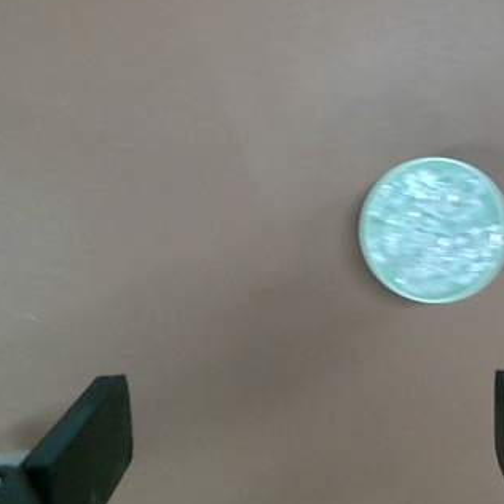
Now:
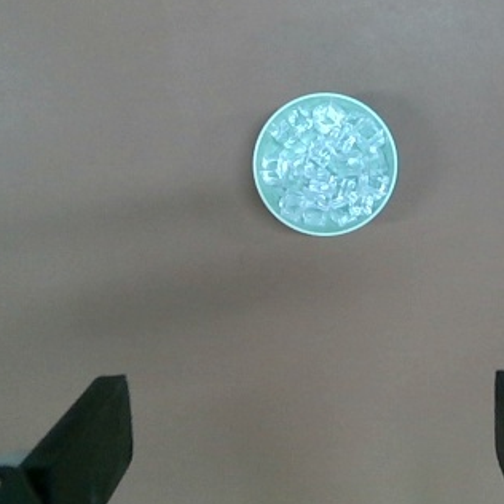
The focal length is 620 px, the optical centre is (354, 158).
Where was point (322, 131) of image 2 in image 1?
[420, 198]
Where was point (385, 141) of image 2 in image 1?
[483, 189]
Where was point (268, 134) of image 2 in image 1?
[368, 215]
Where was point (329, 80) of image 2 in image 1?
[411, 146]
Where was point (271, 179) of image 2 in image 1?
[384, 258]
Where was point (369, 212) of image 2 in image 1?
[490, 265]
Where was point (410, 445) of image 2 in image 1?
out of view
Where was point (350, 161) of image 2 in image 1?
[455, 219]
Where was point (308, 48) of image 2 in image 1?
[381, 121]
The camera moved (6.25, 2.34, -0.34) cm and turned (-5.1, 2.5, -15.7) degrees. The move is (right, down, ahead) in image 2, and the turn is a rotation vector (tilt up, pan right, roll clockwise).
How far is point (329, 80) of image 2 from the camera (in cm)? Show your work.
Match in image 1: (411, 146)
Lens distortion: small
Corrected for the turn = (411, 146) rotated by (5.1, -2.5, 15.7) degrees = (393, 104)
Shift in x = 393 - 329 = 64 px
Pixels from centre = 393 - 354 = 39 px
Depth = (focal length · move right - pixels from centre · move ahead) / shift = (620 · 6.25 - 39 · (-0.34)) / 64 = (3875 - (-13.26)) / 64 = 3888.26 / 64 = 60.8 cm
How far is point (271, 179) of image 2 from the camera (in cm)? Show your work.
Match in image 1: (384, 258)
Lens distortion: small
Corrected for the turn = (384, 258) rotated by (5.1, -2.5, 15.7) degrees = (337, 203)
Shift in x = 337 - 271 = 66 px
Pixels from centre = 337 - 354 = -17 px
Depth = (focal length · move right - pixels from centre · move ahead) / shift = (620 · 6.25 - (-17) · (-0.34)) / 66 = (3875 - 5.78) / 66 = 3869.22 / 66 = 58.6 cm
